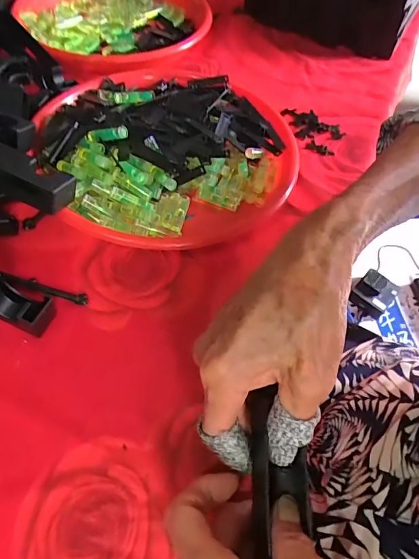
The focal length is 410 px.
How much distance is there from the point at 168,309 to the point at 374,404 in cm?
17.0

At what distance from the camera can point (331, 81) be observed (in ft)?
1.674

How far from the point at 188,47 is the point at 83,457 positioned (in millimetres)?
486

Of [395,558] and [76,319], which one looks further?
[76,319]

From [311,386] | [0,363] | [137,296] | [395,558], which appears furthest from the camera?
[137,296]

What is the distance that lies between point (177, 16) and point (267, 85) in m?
0.175

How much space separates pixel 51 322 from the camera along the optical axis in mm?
309

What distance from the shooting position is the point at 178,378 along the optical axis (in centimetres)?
29.2

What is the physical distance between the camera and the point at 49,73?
0.441 metres

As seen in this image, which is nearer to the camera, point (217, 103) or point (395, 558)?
point (395, 558)

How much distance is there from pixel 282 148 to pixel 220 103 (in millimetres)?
80

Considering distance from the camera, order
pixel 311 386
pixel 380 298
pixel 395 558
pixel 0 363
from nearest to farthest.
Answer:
1. pixel 311 386
2. pixel 395 558
3. pixel 0 363
4. pixel 380 298

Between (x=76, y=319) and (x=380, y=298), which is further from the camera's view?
(x=380, y=298)

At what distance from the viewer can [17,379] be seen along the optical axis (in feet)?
0.929

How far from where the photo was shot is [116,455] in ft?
0.854

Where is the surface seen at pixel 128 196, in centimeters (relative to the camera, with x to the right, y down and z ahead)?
(-6.8, -7.0, 34.3)

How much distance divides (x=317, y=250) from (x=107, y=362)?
175 millimetres

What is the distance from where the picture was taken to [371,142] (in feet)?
1.469

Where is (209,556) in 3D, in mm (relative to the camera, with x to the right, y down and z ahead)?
(0, 123, 182)

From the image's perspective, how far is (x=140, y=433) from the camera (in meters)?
0.269

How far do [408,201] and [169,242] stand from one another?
170mm

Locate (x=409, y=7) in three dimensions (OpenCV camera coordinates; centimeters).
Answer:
(28.2, -38.2, 57.4)

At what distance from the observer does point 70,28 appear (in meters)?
0.520
